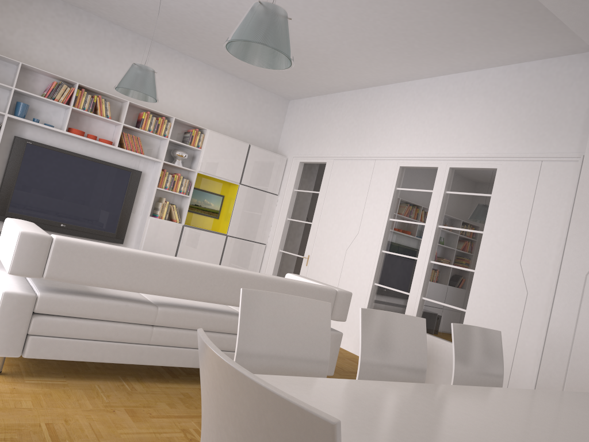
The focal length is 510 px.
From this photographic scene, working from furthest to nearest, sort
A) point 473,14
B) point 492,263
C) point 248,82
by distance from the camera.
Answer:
1. point 248,82
2. point 492,263
3. point 473,14

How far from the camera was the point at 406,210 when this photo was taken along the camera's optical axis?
20.1 feet

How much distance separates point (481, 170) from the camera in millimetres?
5412

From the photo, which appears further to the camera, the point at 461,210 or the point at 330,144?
the point at 330,144

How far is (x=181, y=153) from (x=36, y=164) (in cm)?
190

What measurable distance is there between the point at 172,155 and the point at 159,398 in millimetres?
4804

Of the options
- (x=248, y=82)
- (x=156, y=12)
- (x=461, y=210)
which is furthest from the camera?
(x=248, y=82)

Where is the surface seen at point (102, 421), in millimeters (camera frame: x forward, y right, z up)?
(2682, -1012, -1110)

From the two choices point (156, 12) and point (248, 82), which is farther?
point (248, 82)

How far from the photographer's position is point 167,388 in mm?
3428

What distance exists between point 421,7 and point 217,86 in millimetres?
4132

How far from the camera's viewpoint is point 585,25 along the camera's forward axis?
398cm

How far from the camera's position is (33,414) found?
2576mm

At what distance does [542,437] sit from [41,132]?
21.8 ft

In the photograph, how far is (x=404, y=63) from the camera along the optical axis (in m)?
6.02

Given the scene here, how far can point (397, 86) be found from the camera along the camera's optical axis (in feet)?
22.0

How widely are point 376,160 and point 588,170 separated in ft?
9.16

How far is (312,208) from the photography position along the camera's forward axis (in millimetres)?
9089

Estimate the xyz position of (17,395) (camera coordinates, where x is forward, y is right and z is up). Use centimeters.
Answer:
(275, -149, -100)

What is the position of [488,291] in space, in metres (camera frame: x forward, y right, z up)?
(4.98, 1.89, -0.79)

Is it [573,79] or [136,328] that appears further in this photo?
[573,79]

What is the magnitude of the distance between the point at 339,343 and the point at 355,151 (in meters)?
3.39

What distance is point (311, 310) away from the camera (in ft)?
7.37
